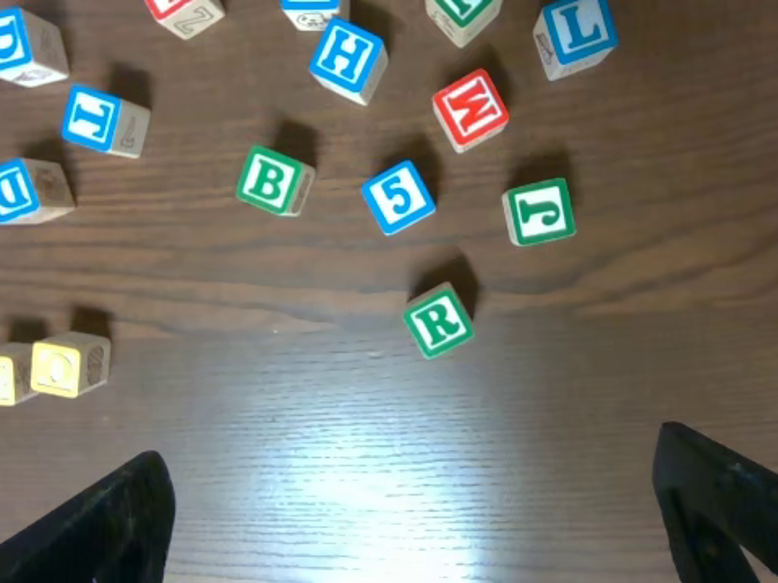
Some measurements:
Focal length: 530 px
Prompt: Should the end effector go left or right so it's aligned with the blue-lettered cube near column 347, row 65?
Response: Left.

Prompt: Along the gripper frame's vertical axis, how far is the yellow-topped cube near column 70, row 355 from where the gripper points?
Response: Down: 9.1 cm.

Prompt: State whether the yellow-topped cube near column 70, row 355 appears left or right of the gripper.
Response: Left.

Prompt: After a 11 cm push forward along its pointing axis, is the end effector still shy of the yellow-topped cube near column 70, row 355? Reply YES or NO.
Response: YES.

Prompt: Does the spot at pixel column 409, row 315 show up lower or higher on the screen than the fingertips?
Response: Higher.

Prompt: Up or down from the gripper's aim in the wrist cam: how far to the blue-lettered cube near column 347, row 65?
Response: Up: 6.4 cm.

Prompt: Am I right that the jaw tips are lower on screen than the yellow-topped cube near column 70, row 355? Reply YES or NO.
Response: YES.

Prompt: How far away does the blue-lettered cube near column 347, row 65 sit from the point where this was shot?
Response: 27.0 cm.

